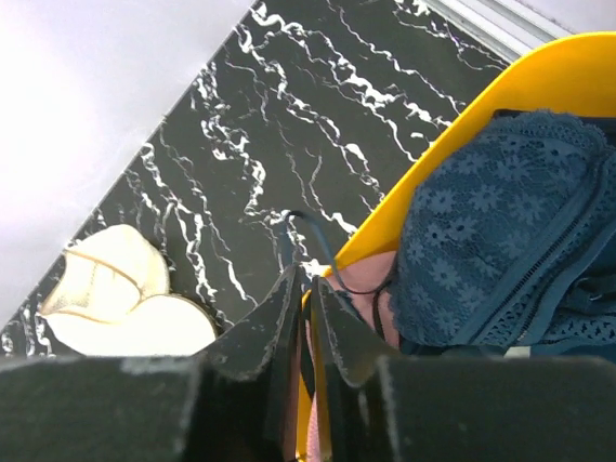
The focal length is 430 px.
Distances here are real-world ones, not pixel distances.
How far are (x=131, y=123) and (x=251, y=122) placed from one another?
201 millimetres

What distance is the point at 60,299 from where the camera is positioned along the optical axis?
58.0 centimetres

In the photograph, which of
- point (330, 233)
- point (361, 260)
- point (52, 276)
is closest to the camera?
point (361, 260)

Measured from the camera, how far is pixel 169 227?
569mm

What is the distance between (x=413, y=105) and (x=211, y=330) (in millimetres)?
370

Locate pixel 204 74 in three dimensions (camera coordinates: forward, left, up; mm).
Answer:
(592, 146, 220)

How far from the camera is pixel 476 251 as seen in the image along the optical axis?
21.0cm

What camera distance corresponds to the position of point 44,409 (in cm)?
3.1

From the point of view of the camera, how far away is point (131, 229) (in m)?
0.543

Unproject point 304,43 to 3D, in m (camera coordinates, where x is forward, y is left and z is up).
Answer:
(0.501, 0.004, 0.222)

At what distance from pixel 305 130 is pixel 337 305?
385mm

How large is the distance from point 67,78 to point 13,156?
133 mm

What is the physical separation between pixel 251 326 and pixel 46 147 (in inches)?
23.36

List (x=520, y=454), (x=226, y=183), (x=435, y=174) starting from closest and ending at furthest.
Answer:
(x=520, y=454), (x=435, y=174), (x=226, y=183)

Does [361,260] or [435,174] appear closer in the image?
[435,174]

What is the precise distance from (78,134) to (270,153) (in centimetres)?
28.3

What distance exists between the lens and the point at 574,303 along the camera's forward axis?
19.6 centimetres

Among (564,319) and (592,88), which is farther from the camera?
(592,88)

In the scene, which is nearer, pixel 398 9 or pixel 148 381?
pixel 148 381

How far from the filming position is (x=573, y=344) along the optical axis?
7.65 inches

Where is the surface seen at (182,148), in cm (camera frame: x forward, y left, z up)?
(58.6, 17.4, 11.4)

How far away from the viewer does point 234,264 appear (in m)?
0.494

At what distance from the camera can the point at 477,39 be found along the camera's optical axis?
0.388 meters
